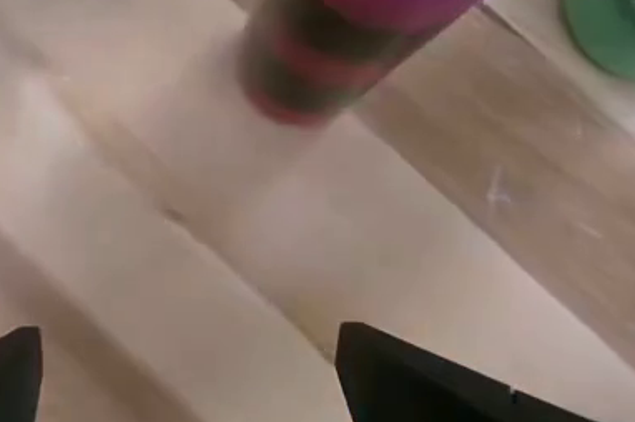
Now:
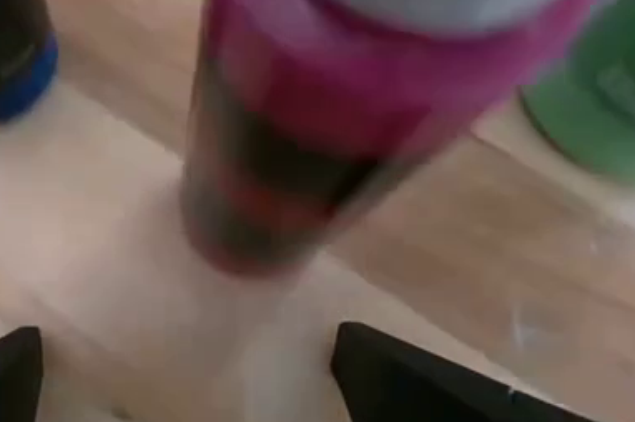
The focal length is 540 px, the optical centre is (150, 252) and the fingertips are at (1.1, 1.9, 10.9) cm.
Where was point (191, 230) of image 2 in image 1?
[246, 79]
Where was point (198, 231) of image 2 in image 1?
[251, 81]
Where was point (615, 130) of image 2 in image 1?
[624, 33]
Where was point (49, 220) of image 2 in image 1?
[131, 55]
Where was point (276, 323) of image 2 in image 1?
[304, 165]
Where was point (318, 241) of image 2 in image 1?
[344, 99]
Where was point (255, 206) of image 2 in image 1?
[300, 64]
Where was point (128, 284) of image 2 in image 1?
[188, 118]
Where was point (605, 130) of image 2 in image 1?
[616, 32]
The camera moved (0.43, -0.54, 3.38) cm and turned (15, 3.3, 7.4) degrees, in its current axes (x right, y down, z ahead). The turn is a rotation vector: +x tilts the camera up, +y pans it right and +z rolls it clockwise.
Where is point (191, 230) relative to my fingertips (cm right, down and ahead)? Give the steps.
In image 1: (246, 79)
Lens distortion: small, but there's too little parallax to triangulate reliably
Depth by eye ≈ 11.0 cm
Right of the camera = (x - centre x) × depth / focal length = (191 - 150) × 11.0 / 540 = 0.8 cm
Down from the camera = (y - centre y) × depth / focal length = (230 - 252) × 11.0 / 540 = -0.4 cm
Offset = (right, down, depth) - fingertips = (0.8, -0.4, 11.0) - (1.1, 1.9, 10.9) = (-0.3, -2.3, 0.1) cm
Between the fingers? no
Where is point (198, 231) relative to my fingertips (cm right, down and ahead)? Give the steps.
In image 1: (251, 81)
Lens distortion: small, but there's too little parallax to triangulate reliably
Depth by eye ≈ 10.5 cm
Right of the camera = (x - centre x) × depth / focal length = (198 - 150) × 10.5 / 540 = 0.9 cm
Down from the camera = (y - centre y) × depth / focal length = (231 - 252) × 10.5 / 540 = -0.4 cm
Offset = (right, down, depth) - fingertips = (0.9, -0.4, 10.5) - (1.1, 1.9, 10.9) = (-0.2, -2.3, -0.4) cm
Between the fingers? no
